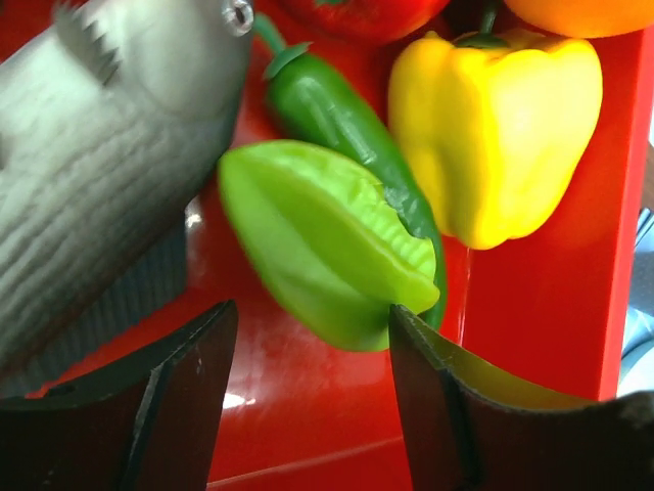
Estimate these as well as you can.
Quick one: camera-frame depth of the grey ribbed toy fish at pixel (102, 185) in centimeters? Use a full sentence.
In this image, the depth of the grey ribbed toy fish at pixel (102, 185) is roughly 10.7 centimetres.

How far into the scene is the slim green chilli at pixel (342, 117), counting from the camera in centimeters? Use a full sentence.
The slim green chilli at pixel (342, 117) sits 14.4 centimetres from the camera.

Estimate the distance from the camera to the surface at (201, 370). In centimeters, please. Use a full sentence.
By my estimate, the surface at (201, 370) is 11.0 centimetres from the camera.

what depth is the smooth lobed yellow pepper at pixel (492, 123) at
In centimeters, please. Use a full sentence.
From the viewpoint of this photo, the smooth lobed yellow pepper at pixel (492, 123) is 14.0 centimetres away.

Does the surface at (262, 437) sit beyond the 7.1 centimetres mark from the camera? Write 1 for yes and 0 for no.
1

